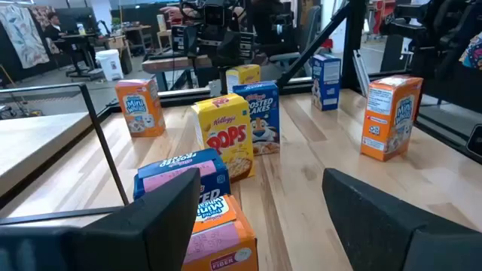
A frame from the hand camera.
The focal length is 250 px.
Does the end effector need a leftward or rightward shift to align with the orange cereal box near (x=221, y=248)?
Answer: left
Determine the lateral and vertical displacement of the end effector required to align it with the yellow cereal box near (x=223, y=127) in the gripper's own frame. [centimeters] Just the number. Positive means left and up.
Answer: (3.7, -4.7)
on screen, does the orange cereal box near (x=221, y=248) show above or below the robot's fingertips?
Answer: below
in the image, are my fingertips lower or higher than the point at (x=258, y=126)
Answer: lower
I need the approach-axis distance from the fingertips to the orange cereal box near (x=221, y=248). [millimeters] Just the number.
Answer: 23
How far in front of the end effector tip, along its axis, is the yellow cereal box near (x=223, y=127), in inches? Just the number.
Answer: 8.8
